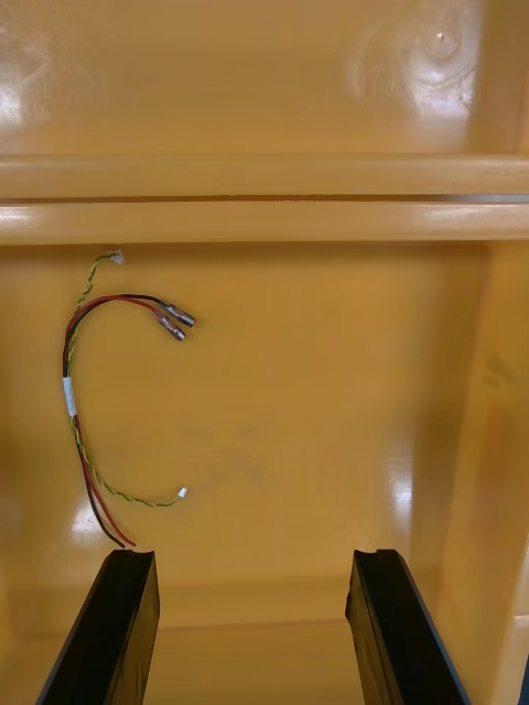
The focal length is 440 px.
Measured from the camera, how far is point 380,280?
244mm

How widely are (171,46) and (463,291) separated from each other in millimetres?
199

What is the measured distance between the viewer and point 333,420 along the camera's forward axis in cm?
26.7

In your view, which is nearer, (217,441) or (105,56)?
(105,56)

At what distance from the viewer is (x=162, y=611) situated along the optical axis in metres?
0.297

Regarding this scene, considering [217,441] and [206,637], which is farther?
[206,637]

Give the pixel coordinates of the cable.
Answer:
(69, 397)

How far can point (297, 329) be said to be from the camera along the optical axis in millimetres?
249

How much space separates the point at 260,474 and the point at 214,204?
173 mm

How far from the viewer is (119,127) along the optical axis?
21.2 cm

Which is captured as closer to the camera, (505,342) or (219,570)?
(505,342)

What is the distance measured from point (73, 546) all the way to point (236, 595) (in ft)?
0.378

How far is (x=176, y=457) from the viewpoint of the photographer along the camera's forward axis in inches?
10.51

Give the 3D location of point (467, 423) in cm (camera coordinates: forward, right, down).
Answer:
(27.2, 13.4, 4.5)

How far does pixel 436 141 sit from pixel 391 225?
89 mm

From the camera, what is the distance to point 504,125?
0.737ft

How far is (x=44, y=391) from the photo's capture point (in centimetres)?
24.9

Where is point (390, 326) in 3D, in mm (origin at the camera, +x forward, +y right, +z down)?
(252, 79, -15)
